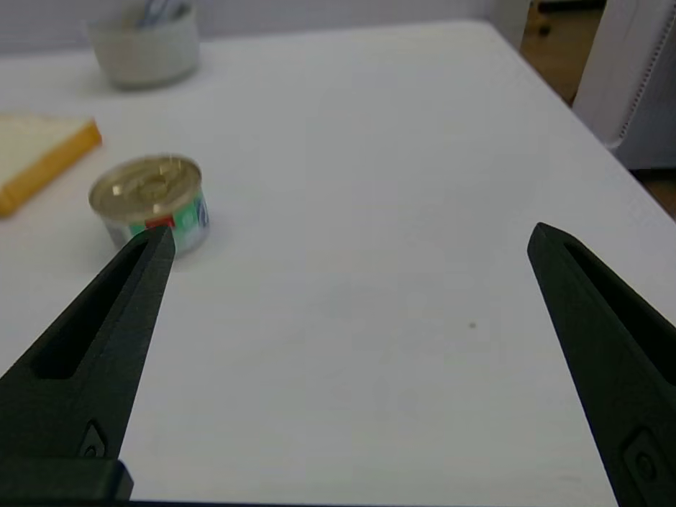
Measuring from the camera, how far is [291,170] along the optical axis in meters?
0.34

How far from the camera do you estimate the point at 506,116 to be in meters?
0.40

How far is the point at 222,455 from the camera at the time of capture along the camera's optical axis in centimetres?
18.8

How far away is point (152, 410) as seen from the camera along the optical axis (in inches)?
8.03

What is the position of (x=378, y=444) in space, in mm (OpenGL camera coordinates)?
(16, -78, -191)

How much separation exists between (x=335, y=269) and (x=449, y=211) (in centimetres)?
8.7

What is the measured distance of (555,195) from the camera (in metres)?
0.31

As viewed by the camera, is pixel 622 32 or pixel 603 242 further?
pixel 622 32

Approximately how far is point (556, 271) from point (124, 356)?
0.324 ft

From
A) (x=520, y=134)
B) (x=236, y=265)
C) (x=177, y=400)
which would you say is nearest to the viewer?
(x=177, y=400)

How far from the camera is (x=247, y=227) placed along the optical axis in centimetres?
29.7

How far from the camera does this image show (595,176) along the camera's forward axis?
0.33 m

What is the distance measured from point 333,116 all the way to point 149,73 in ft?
0.67

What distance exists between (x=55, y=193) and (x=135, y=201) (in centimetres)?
12.4

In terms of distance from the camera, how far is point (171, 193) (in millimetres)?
265

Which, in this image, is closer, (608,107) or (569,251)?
(569,251)

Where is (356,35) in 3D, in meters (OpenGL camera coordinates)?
(0.021, 0.266, -0.578)
